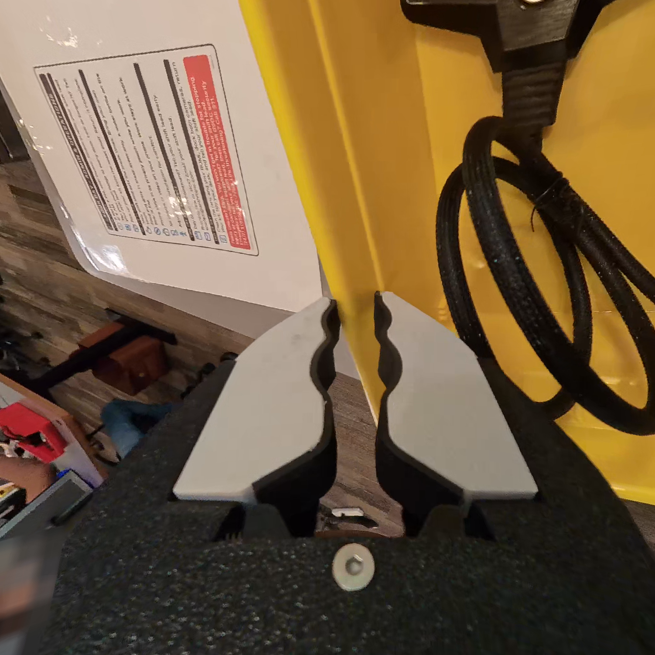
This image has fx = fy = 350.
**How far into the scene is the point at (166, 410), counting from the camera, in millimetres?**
That's 2055 mm.

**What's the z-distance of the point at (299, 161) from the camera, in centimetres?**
I'd say 10.6 cm.

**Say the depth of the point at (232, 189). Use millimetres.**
I'd say 253 mm.

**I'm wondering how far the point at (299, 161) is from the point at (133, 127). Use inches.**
About 8.9 in apart.

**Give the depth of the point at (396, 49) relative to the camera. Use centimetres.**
Around 13.8 cm.

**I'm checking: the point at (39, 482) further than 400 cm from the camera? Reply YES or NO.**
NO

